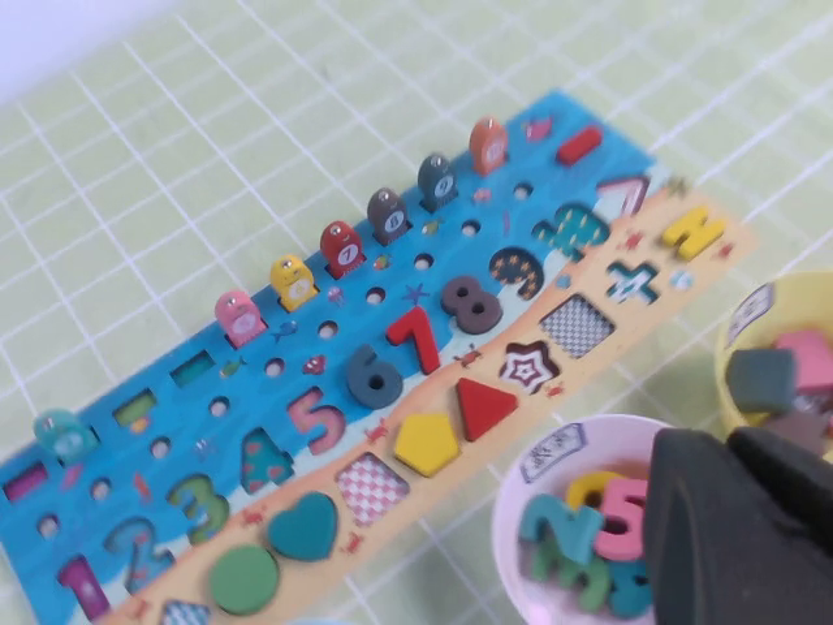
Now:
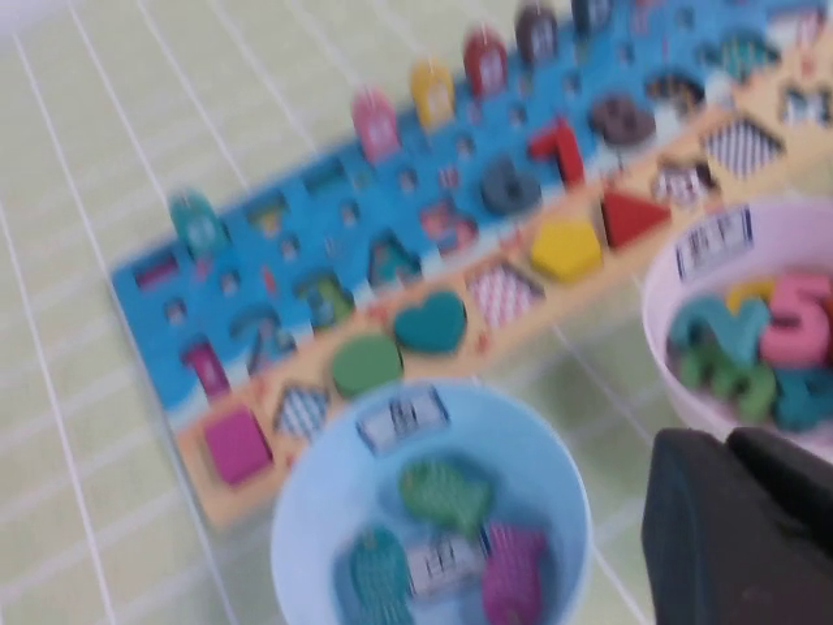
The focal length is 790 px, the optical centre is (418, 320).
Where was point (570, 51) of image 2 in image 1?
[421, 227]
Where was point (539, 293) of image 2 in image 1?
[405, 484]
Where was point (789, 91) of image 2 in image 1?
[617, 266]
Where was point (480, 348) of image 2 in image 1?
[352, 546]
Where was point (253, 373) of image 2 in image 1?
[132, 591]
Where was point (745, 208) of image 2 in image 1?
[577, 423]
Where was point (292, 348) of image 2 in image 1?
[170, 561]
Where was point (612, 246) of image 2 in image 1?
[468, 438]
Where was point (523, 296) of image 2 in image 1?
[390, 488]
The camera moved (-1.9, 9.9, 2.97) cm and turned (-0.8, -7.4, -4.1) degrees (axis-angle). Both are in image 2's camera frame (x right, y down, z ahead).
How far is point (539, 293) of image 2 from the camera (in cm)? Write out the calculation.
Match in image 1: (405, 484)
Lens distortion: small
Without the rotation = (405, 484) rotated by (0.8, 7.4, 4.1) degrees = (496, 476)
Disparity in y = 476 − 293 = 183 px
Pixels from centre = 476 − 320 = 156 px
Depth = (focal length × move down − pixels from centre × move ahead) ÷ disparity = (790 × 9.9 − 156 × 2.97) ÷ 183 = (7821 − 463.32) ÷ 183 = 7357.68 ÷ 183 = 40.2 cm
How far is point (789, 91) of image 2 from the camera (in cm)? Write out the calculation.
Match in image 1: (617, 266)
Lens distortion: small
Without the rotation = (617, 266) rotated by (0.8, 7.4, 4.1) degrees = (734, 271)
Disparity in y = 271 − 91 = 180 px
Pixels from centre = 271 − 320 = -49 px
Depth = (focal length × move down − pixels from centre × move ahead) ÷ disparity = (790 × 9.9 − (-49) × 2.97) ÷ 180 = (7821 − (-145.53)) ÷ 180 = 7966.53 ÷ 180 = 44.3 cm
